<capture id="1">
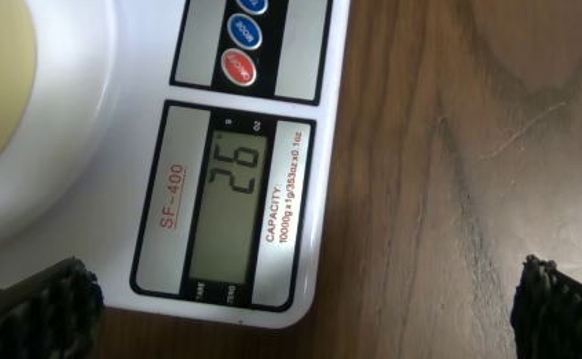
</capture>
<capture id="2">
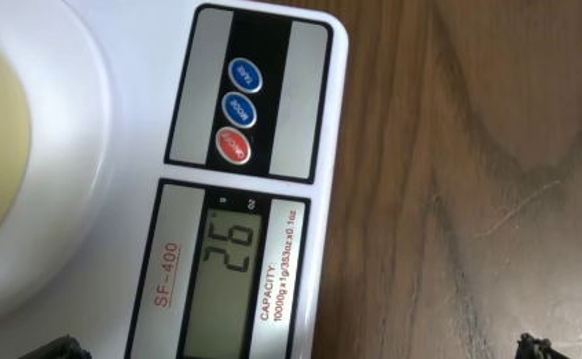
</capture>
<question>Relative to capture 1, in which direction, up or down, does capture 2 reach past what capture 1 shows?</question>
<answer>up</answer>
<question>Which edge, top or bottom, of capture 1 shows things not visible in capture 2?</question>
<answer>bottom</answer>
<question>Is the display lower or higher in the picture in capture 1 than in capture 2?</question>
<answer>higher</answer>
